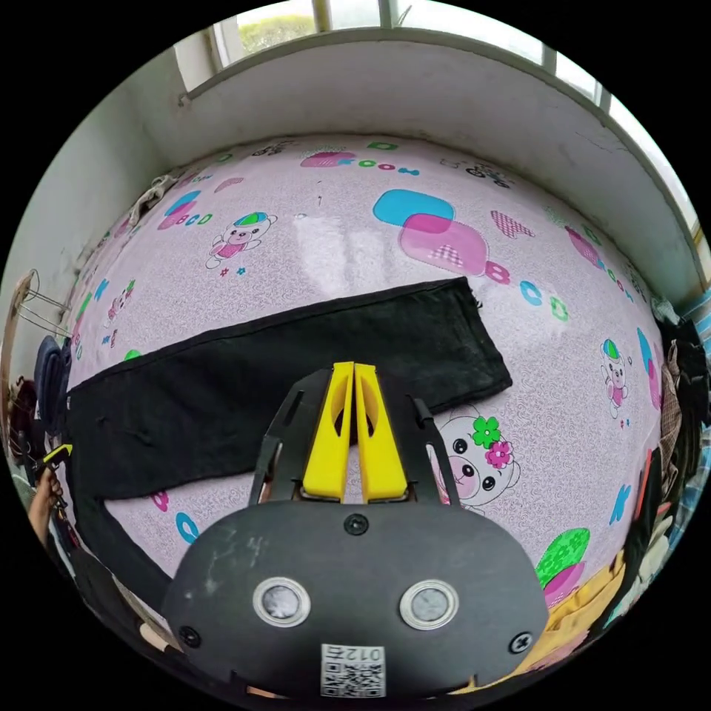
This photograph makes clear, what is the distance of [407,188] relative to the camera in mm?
324

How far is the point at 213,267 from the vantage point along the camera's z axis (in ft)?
0.921

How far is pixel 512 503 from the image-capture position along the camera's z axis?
0.165 meters

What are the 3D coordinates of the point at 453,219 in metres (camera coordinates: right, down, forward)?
(0.169, -0.255, 0.291)

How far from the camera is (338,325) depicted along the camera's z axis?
0.227m

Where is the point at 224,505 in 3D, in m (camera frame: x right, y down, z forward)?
(-0.152, 0.160, 0.177)

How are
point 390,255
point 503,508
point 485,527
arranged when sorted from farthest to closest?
point 390,255 → point 503,508 → point 485,527

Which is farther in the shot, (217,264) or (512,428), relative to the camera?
(217,264)

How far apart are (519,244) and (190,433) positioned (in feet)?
1.934

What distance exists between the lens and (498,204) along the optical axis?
1.034 feet

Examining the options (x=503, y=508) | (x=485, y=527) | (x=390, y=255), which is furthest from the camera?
(x=390, y=255)

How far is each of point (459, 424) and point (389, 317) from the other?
5.42 inches

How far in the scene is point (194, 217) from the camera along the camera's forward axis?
35.3 cm

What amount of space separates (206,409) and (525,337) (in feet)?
1.342

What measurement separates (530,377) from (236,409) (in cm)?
35.0

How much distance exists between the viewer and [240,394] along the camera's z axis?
8.17 inches

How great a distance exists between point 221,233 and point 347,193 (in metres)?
0.260

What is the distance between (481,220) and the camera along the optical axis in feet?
0.962

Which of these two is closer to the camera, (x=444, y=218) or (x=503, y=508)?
(x=503, y=508)

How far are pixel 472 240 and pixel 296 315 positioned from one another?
0.979 feet

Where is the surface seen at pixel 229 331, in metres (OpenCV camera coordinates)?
(-0.161, -0.043, 0.234)

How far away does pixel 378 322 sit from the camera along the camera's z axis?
22.6cm
